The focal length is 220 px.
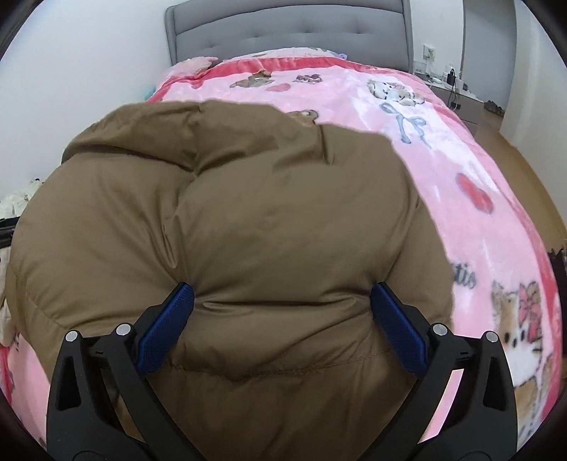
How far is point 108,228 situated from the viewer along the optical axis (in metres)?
0.107

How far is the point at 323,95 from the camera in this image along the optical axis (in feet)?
1.585

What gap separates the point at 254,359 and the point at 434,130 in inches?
21.28

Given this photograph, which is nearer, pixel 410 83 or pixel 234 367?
pixel 234 367

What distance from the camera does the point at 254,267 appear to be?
10.3 cm

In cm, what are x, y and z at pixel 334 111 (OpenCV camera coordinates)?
(11.1, -24.6, 41.5)

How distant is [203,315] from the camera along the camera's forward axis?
105 millimetres

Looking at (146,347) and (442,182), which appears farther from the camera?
(442,182)

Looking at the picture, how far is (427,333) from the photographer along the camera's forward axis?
0.062 m

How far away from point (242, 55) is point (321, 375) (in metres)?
1.441

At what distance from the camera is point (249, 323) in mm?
99

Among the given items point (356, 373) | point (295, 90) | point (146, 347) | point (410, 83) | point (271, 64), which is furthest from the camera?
point (271, 64)

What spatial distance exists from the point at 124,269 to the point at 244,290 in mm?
73

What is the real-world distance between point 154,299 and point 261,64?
3.286ft

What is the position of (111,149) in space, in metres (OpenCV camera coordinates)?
(-0.142, -0.064, 0.132)

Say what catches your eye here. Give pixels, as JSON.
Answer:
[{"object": "brown puffer jacket", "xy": [248, 220]}]

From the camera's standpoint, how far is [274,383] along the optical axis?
0.310 ft

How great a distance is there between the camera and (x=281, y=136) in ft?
0.431
